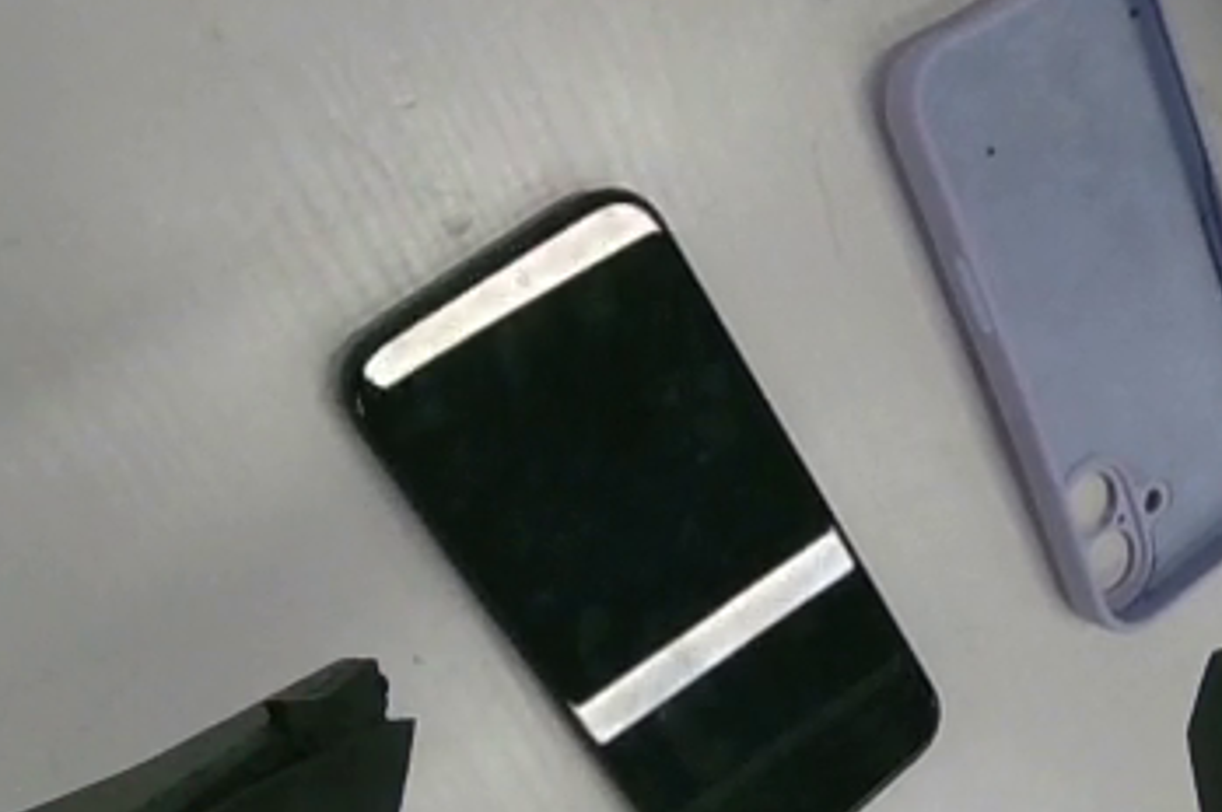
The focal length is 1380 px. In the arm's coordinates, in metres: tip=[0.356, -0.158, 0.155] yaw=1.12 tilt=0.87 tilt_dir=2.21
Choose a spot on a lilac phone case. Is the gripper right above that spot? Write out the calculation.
Lilac phone case: at (1052, 145)
Where the gripper would land: (491, 539)
Offset right in the image ≈ 0.130 m
Offset up in the image ≈ 0.082 m
Image right, in the arm's axes = (cos(yaw), sin(yaw)) = (cos(1.12), sin(1.12)) = (0.436, 0.900)
Image up, in the arm's axes = (-sin(yaw), cos(yaw)) = (-0.900, 0.436)
Move = offset right * image right + offset up * image up = 0.130 * (0.436, 0.900) + 0.082 * (-0.900, 0.436) = (-0.017, 0.153) m
Target = tip + move = (0.356, -0.158) + (-0.017, 0.153) = (0.339, -0.005) m
Length of the move = sqrt((-0.017)^2 + 0.153^2) = 0.154 m
Lined up (within 0.02 m)? 0.154 >= 0.02, so no
